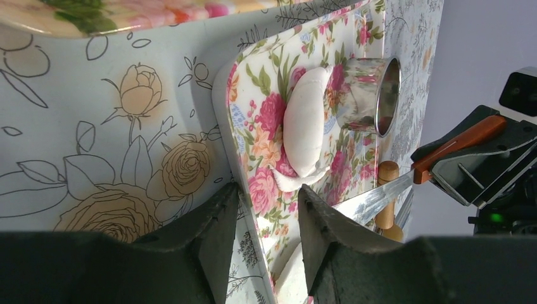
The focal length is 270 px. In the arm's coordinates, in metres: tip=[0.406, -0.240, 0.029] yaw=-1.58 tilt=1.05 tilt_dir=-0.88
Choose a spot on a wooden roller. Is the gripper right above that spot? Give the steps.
Wooden roller: at (388, 168)
Going straight down, the gripper lands at: (246, 183)
Error right in the picture ≈ 0.291 m
Error up in the picture ≈ -0.066 m (measured in the arm's xy plane; from this camera angle, the point appears above the landing spot)
Picture right, in the arm's axes = (cos(yaw), sin(yaw)) = (cos(-1.58), sin(-1.58)) = (-0.009, -1.000)
Picture up, in the arm's axes = (-sin(yaw), cos(yaw)) = (1.000, -0.009)
Move = error right × picture right + error up × picture up = 0.291 × (-0.009, -1.000) + (-0.066) × (1.000, -0.009) = (-0.069, -0.290) m
Goal = tip + move = (0.406, -0.240) + (-0.069, -0.290) = (0.337, -0.530) m
Distance to move = √((-0.069)² + (-0.290)²) = 0.298 m
Lined up (within 0.02 m)? 0.298 ≥ 0.02, so no
